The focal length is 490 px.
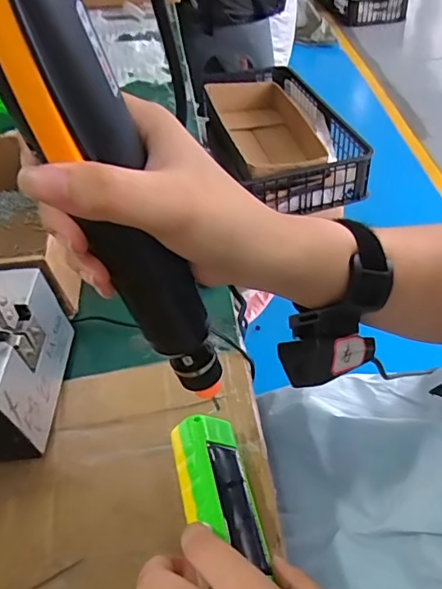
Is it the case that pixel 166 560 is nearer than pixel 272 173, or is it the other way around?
pixel 166 560

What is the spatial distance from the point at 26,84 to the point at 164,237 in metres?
0.067

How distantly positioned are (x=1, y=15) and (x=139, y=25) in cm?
85.5

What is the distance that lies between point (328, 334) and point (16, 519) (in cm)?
25.1

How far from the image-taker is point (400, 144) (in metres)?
2.378

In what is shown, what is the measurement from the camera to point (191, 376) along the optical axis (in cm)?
30.2

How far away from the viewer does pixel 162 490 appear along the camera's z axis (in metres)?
0.356

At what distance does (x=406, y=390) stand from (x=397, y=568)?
18.4cm

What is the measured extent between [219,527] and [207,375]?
0.093 m

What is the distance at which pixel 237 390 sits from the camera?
0.409 m

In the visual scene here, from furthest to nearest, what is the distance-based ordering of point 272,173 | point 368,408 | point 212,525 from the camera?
point 272,173 > point 368,408 > point 212,525

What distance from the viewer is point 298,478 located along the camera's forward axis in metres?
0.498

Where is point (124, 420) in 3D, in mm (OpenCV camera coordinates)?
(-69, 106, 404)

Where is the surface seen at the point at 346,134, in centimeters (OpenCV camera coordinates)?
(35.3, -40.6, 130.9)

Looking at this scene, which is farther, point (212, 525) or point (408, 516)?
point (408, 516)

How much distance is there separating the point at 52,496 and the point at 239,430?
13.7 centimetres

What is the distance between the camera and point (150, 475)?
366mm

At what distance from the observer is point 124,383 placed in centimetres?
42.6

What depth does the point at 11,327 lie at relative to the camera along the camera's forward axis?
0.387 meters

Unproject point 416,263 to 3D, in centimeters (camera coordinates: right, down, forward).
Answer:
(12.7, -1.7, 29.4)

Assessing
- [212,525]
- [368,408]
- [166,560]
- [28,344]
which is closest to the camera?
[166,560]

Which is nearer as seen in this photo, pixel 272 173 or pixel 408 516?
pixel 408 516

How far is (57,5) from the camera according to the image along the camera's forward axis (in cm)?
19.7
